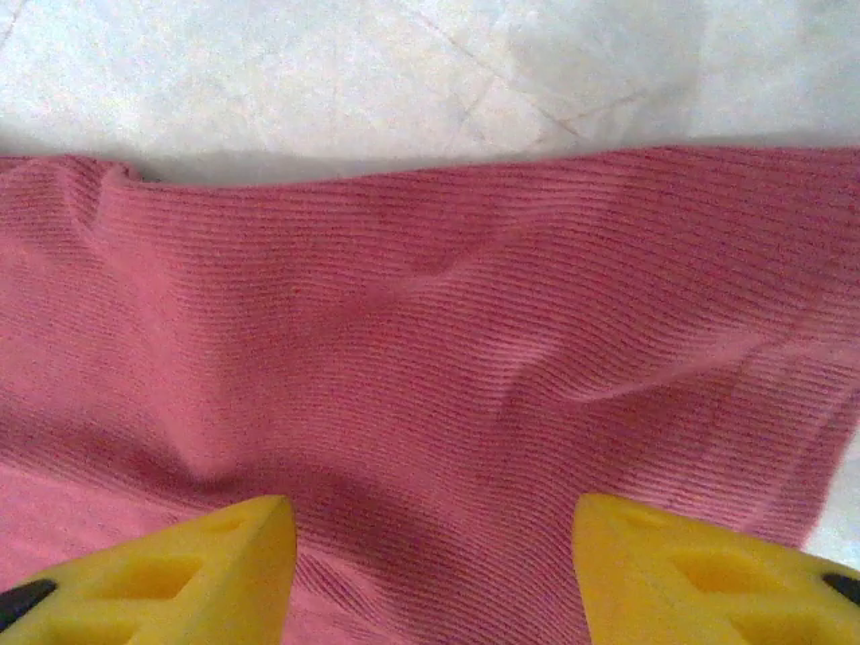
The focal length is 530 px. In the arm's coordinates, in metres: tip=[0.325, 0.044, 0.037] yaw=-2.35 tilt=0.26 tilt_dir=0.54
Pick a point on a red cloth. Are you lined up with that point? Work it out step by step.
Red cloth: at (430, 350)
Going straight down, the gripper lands at: (457, 449)
Error right in the picture: about -0.006 m
Error up in the picture: about 0.022 m
Picture right, in the arm's axes = (cos(yaw), sin(yaw)) = (cos(-2.35), sin(-2.35)) = (-0.703, -0.711)
Picture up, in the arm's axes = (-sin(yaw), cos(yaw)) = (0.711, -0.703)
Move = error right * picture right + error up * picture up = -0.006 * (-0.703, -0.711) + 0.022 * (0.711, -0.703) = (0.020, -0.011) m
Goal = tip + move = (0.325, 0.044) + (0.020, -0.011) = (0.345, 0.033) m
Length of the move = sqrt(0.020^2 + (-0.011)^2) = 0.023 m
Lined up (within 0.02 m)? 0.023 >= 0.02, so no
